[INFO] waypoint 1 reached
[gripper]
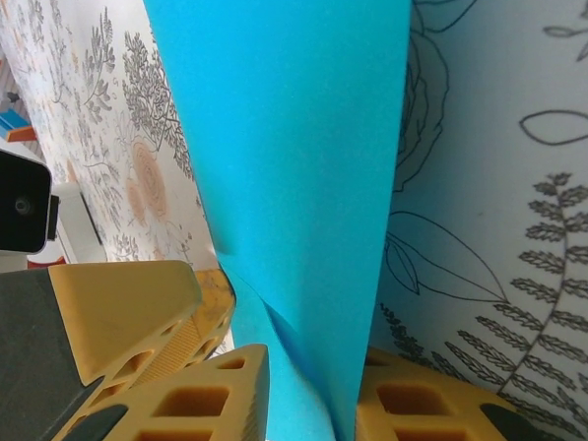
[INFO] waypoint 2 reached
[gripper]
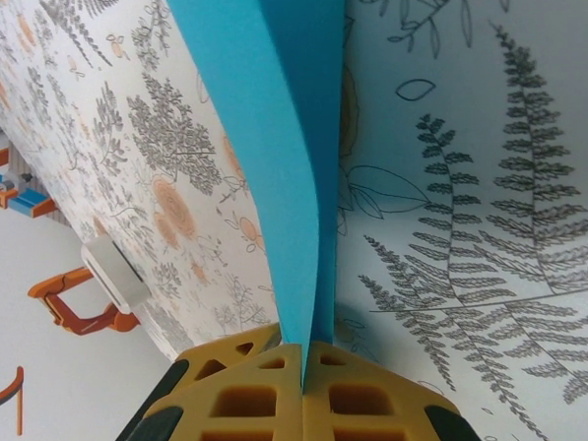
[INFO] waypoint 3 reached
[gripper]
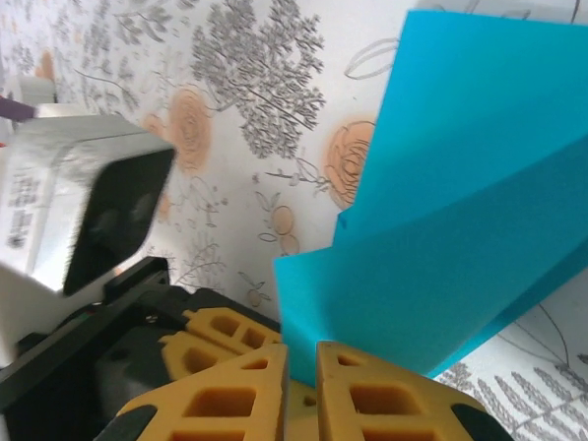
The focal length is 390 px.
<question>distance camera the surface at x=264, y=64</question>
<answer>~145 mm</answer>
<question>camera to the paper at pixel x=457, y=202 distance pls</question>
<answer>~92 mm</answer>
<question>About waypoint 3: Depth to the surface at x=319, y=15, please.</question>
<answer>~123 mm</answer>
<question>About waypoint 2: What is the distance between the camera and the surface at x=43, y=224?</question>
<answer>~690 mm</answer>
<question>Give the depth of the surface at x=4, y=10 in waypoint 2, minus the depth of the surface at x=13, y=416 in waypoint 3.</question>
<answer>182 mm</answer>
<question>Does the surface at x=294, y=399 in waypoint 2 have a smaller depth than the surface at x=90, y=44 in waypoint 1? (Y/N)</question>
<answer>Y</answer>
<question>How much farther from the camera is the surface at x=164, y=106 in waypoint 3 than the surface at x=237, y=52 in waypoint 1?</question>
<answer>120 mm</answer>
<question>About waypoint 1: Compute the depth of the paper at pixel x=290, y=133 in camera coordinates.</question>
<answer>~82 mm</answer>
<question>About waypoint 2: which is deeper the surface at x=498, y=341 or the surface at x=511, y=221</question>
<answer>The surface at x=498, y=341</answer>
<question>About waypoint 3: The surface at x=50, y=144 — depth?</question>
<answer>~91 mm</answer>
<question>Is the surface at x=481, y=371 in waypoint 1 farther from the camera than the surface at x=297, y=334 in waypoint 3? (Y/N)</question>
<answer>N</answer>
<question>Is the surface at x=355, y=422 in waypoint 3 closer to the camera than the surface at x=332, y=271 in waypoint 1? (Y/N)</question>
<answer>Y</answer>
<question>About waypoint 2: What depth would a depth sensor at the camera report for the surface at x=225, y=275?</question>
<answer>~230 mm</answer>
